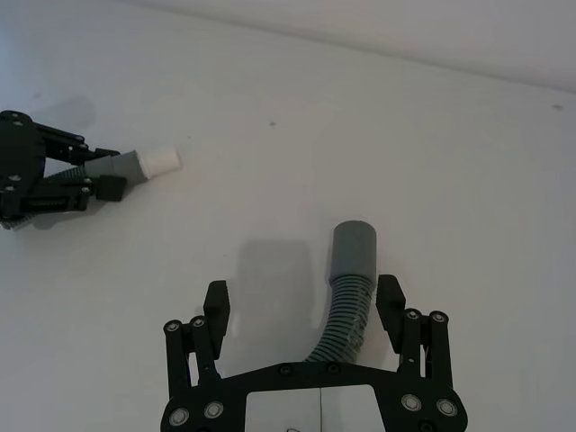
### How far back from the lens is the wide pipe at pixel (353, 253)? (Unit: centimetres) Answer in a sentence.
The distance between the lens and the wide pipe at pixel (353, 253) is 22.1 centimetres.

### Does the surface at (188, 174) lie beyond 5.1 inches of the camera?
Yes.

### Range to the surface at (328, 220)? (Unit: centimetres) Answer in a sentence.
The surface at (328, 220) lies at roughly 26.8 centimetres from the camera.

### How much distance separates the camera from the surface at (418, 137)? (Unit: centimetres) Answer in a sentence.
The camera is separated from the surface at (418, 137) by 30.8 centimetres.

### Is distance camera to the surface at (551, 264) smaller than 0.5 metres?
Yes.

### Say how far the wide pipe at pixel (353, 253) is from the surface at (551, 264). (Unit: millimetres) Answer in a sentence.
Going straight from the wide pipe at pixel (353, 253) to the surface at (551, 264) covers 145 millimetres.

